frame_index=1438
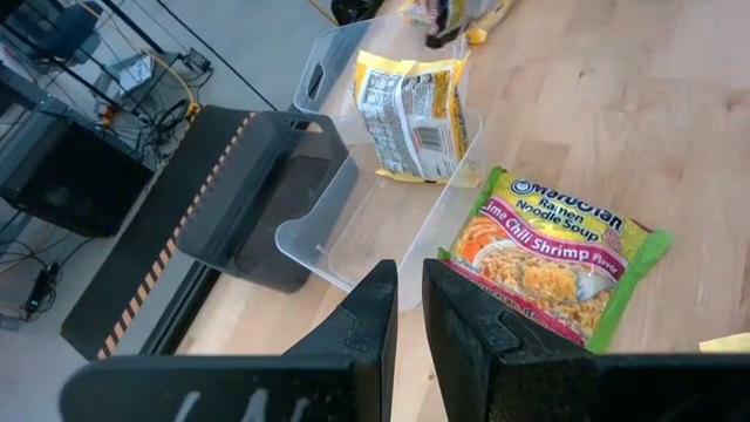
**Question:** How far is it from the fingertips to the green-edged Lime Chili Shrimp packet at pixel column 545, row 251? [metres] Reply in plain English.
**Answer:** About 0.227 metres from the green-edged Lime Chili Shrimp packet at pixel column 545, row 251.

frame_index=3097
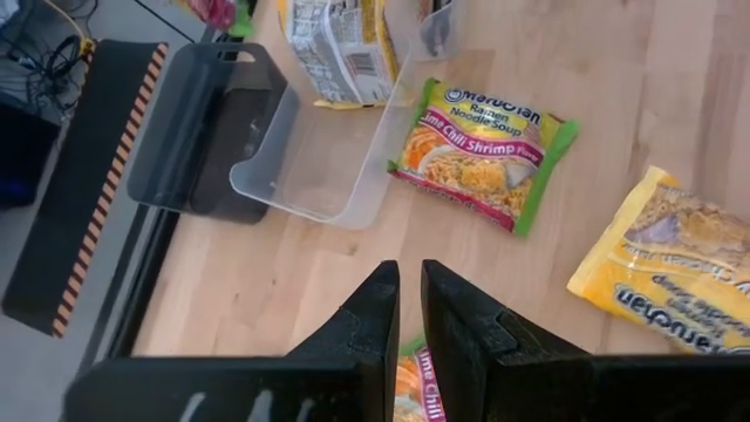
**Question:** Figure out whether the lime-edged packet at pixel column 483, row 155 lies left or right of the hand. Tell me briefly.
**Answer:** Right, that's it.

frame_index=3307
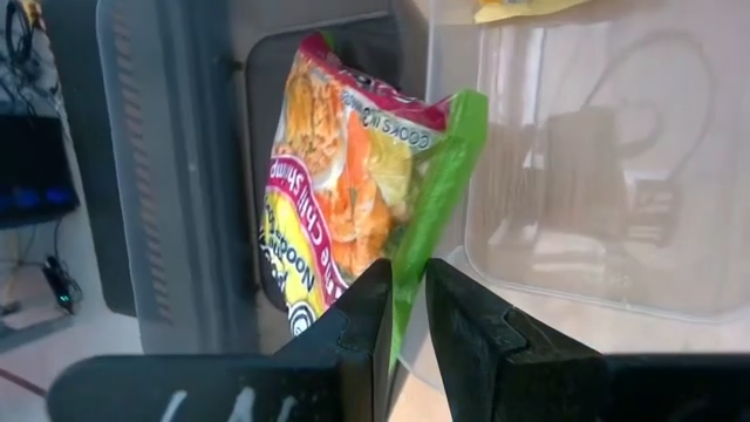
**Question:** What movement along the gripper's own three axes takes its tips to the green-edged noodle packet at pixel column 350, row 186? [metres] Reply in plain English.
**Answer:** To get to the green-edged noodle packet at pixel column 350, row 186: 0.018 metres left, 0.024 metres up and 0.013 metres forward.

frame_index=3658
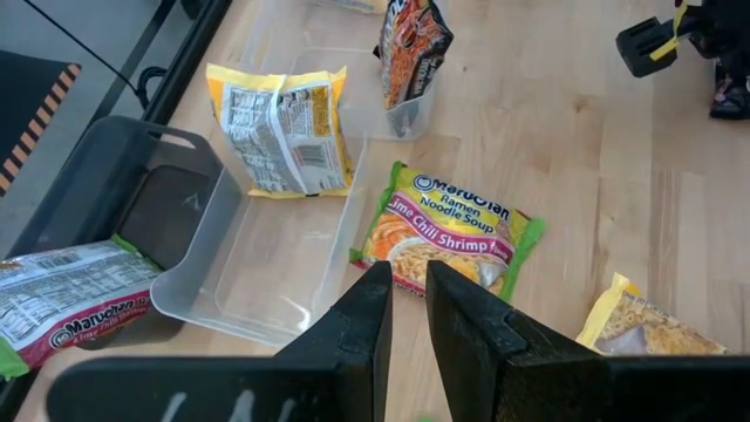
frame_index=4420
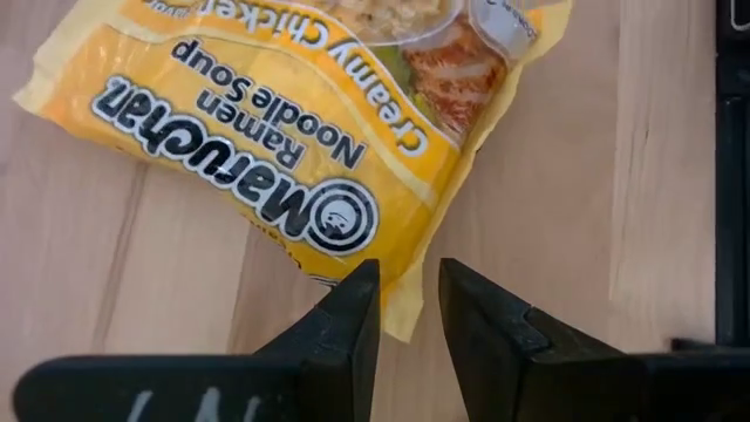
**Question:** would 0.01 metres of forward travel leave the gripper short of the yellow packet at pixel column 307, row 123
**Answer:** Yes.

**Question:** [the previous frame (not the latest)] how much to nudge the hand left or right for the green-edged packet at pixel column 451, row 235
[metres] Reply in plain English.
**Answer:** For the green-edged packet at pixel column 451, row 235: 0.053 metres right.

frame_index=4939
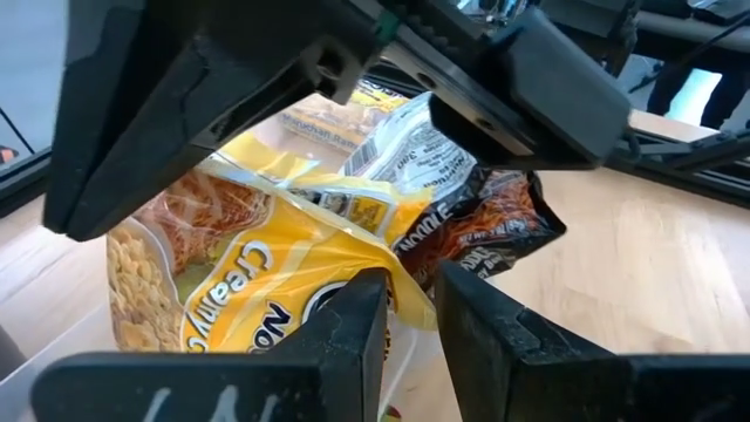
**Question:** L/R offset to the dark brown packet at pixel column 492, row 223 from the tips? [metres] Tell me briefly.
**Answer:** Maybe 0.038 metres right.

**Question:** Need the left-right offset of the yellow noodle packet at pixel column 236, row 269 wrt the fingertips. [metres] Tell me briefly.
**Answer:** It's 0.051 metres left.

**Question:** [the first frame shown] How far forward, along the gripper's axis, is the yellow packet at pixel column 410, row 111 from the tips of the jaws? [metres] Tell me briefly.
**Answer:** 0.250 metres from the fingertips.

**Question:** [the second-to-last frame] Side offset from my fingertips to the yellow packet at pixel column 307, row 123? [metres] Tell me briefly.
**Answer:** Something like 0.032 metres left.

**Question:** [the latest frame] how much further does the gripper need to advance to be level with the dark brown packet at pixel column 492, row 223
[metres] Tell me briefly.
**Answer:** It's 0.052 metres.

